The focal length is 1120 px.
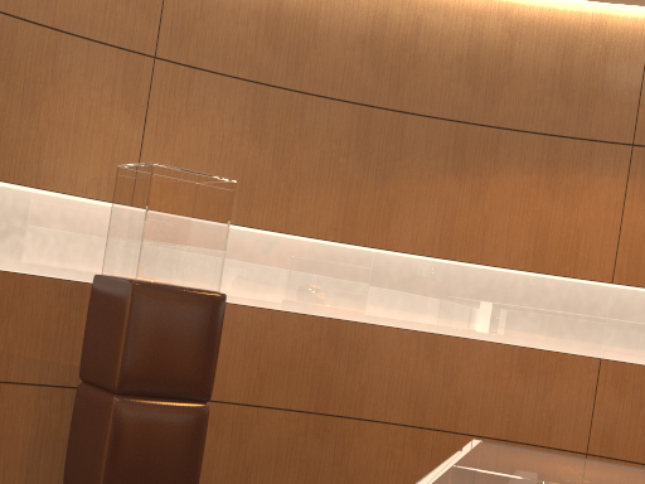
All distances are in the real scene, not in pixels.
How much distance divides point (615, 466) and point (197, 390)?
247cm

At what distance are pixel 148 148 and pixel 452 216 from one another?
165 centimetres

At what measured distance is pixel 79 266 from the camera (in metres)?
5.45

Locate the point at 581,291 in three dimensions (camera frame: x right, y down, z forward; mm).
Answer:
(1387, 266, 5932)

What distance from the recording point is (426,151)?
6.04 meters

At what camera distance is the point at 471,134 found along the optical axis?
6.05 meters

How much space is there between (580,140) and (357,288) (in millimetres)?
1437

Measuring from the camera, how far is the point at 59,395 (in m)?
5.41

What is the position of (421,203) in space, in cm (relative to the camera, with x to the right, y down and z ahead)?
(53, -21, 603)

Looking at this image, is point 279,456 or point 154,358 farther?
point 279,456

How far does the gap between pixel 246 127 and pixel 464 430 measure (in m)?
1.98

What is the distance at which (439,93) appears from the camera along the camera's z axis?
6061mm

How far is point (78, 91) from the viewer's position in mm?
5414

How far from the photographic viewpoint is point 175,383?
4.80 m

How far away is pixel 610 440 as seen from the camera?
19.1ft

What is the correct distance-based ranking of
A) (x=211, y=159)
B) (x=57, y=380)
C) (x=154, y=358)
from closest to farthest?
1. (x=154, y=358)
2. (x=57, y=380)
3. (x=211, y=159)

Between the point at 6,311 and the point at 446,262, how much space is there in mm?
2284

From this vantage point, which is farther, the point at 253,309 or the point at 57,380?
the point at 253,309

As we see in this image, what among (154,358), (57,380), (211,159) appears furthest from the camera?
(211,159)

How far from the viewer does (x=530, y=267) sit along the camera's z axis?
5984 millimetres

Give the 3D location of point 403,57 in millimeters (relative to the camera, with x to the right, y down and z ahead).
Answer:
(438, -987, 6049)

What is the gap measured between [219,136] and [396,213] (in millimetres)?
1024
